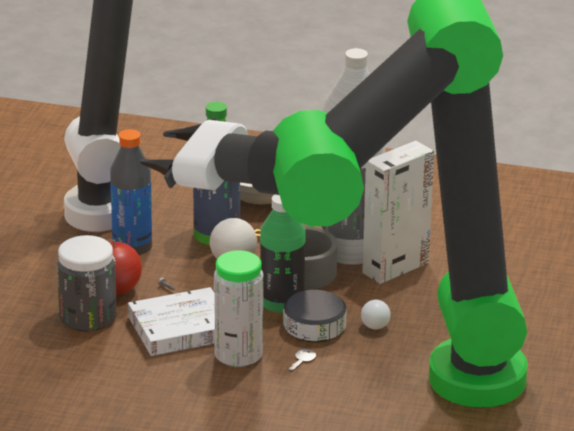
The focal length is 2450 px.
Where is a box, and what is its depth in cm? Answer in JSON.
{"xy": [175, 321], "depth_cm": 330.0}
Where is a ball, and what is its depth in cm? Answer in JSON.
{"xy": [375, 314], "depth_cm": 330.7}
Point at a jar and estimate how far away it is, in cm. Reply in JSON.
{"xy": [238, 309], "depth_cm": 319.7}
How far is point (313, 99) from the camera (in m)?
5.65
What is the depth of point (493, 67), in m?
2.93
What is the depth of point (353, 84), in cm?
335.9
